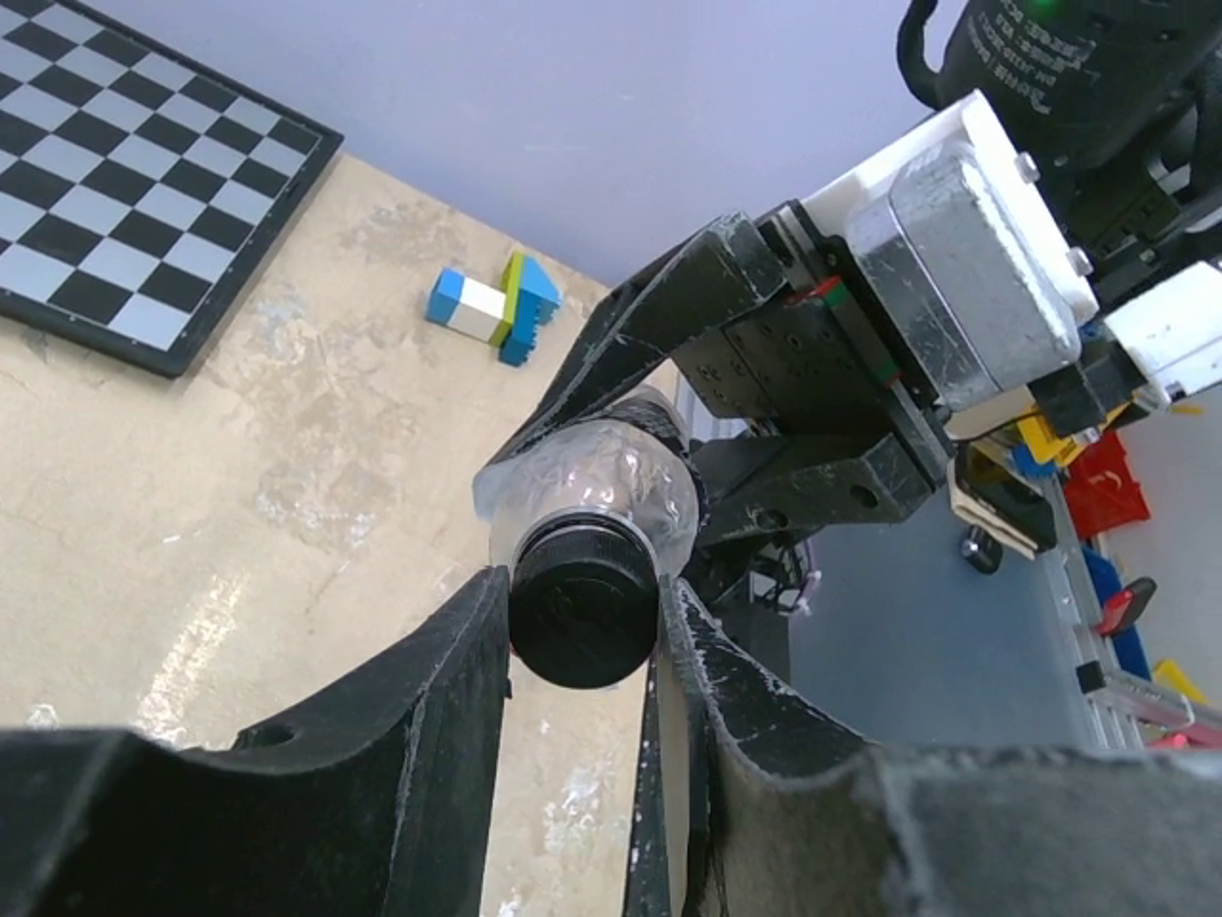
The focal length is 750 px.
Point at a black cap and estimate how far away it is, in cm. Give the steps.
Pixel: (583, 593)
Edges: (584, 514), (584, 686)
Size in pixels = 686 − 514 = 172 px
True size ≈ 3.5 cm
Distance = focal length × true size ÷ size in pixels = 750 × 3.5 ÷ 172 = 15.3 cm
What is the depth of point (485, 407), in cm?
60.8
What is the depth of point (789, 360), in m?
0.20
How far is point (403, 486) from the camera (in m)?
0.53
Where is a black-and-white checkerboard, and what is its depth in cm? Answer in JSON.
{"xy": [155, 176], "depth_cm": 54.6}
